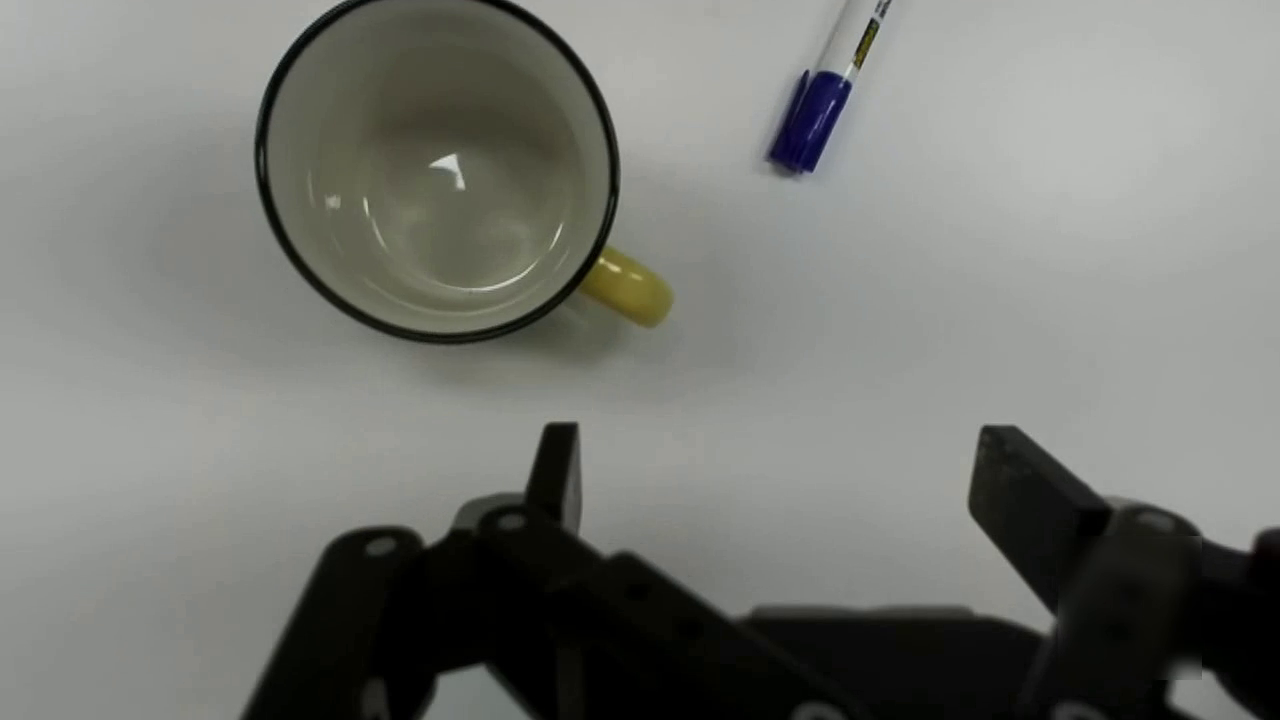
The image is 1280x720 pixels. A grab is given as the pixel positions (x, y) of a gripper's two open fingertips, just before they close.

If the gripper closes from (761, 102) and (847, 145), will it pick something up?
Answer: Yes

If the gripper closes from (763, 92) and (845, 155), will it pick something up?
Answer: Yes

